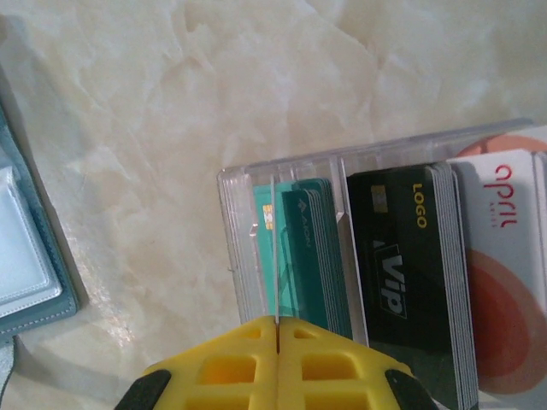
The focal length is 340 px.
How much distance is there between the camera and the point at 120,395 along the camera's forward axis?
182 mm

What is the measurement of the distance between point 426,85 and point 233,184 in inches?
4.37

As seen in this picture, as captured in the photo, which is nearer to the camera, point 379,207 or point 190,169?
point 379,207

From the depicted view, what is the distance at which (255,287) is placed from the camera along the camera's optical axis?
176mm

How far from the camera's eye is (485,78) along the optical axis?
0.563 feet

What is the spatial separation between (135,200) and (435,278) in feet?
0.47

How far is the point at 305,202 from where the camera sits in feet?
0.41

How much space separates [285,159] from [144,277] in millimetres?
96

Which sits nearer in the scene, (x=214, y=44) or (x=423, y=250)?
(x=423, y=250)

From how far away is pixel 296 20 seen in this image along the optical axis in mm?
168

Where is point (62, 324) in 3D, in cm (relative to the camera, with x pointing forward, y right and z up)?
(17.8, -11.3, -6.2)

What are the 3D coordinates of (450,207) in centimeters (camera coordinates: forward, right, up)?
(10.9, 5.8, 0.0)

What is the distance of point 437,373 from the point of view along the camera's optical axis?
0.12 meters

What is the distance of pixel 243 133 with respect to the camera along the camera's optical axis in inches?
6.78

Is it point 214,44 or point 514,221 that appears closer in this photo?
point 514,221

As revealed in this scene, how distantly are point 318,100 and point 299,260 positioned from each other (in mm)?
87

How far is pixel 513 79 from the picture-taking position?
0.17 m

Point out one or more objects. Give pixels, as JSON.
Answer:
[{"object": "clear box", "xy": [231, 222]}, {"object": "thin credit card", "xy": [275, 255]}]
